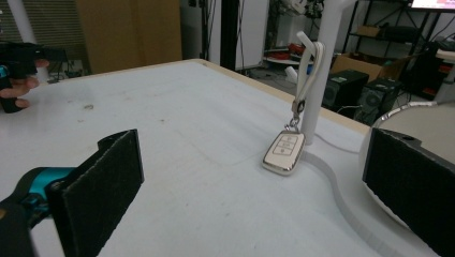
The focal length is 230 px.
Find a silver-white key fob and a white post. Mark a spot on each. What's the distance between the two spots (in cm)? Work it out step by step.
Silver-white key fob: pixel (283, 153), depth: about 30.2 cm
White post: pixel (326, 40), depth: about 26.4 cm
Offset in the image plane: about 13.9 cm
Depth offset = 30.2 - 26.4 = 3.8 cm
Straight-line distance = sqrt(offset in the image plane^2 + depth offset^2) = sqrt(13.9^2 + 3.8^2) = 14.4 cm
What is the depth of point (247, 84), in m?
0.580
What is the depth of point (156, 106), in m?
0.451
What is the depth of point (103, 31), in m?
1.762
